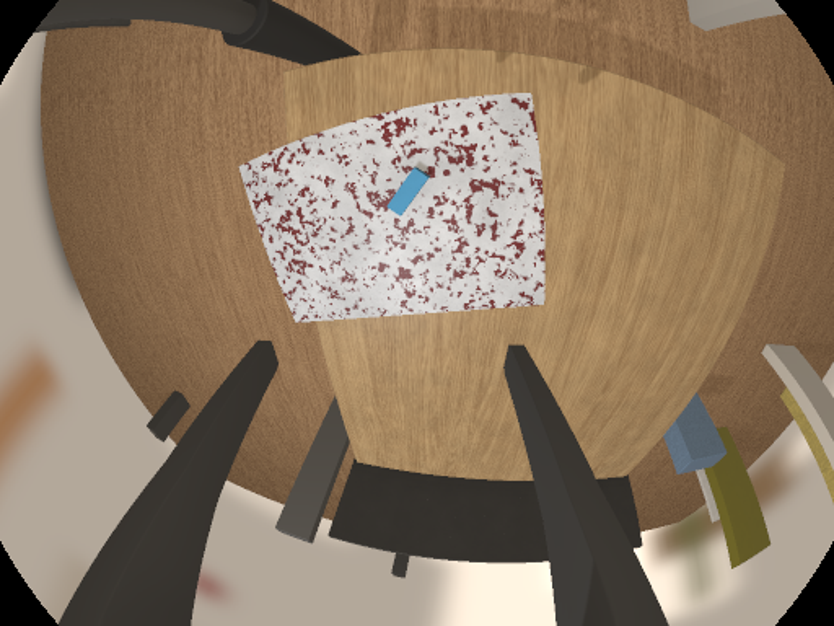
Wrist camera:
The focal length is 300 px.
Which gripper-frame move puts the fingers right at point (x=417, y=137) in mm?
8 to the right / 89 up / 304 forward
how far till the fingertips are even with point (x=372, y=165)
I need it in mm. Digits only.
315
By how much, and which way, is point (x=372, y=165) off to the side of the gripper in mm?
50 to the left
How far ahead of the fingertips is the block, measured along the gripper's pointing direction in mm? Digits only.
294
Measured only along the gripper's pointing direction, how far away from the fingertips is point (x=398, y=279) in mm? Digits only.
319
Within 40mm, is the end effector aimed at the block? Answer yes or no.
Yes
